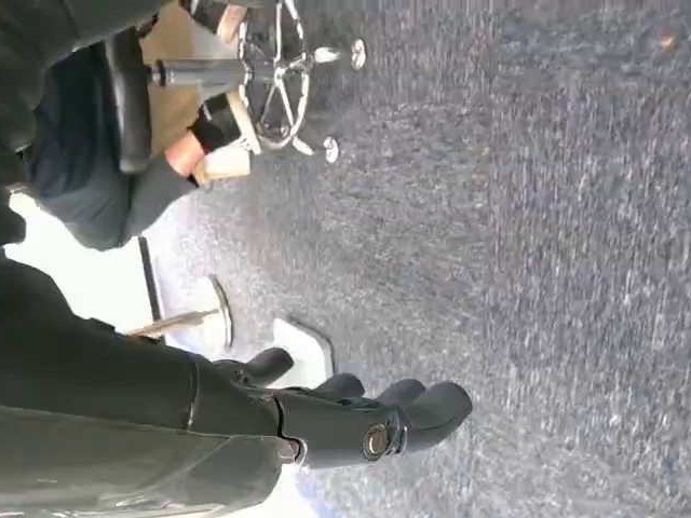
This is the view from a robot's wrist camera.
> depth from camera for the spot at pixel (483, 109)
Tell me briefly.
72.6 centimetres, roughly.
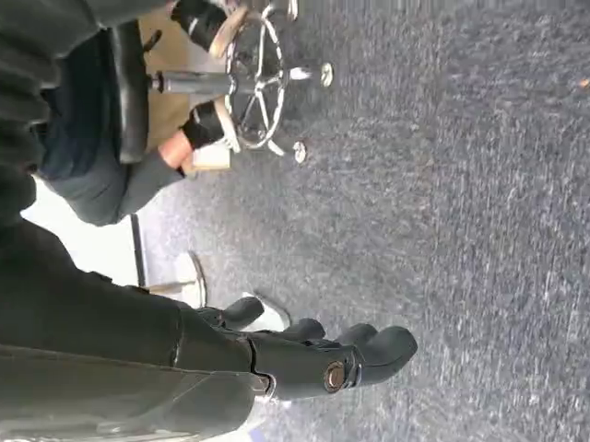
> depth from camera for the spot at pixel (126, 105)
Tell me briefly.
81.0 centimetres, roughly.
